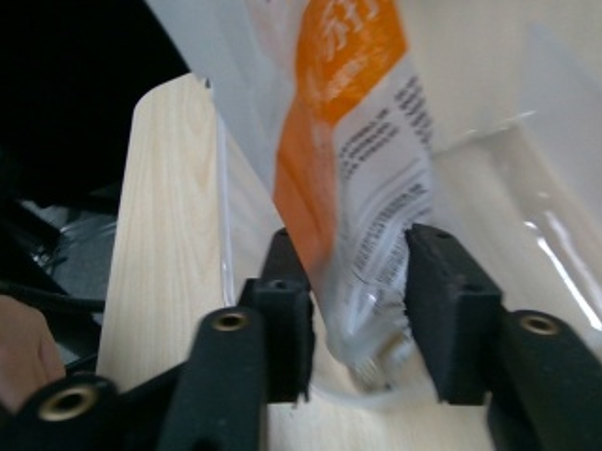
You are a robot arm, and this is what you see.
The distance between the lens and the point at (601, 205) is 18 cm.
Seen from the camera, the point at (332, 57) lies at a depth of 12 cm.
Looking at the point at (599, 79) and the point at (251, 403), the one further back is the point at (599, 79).
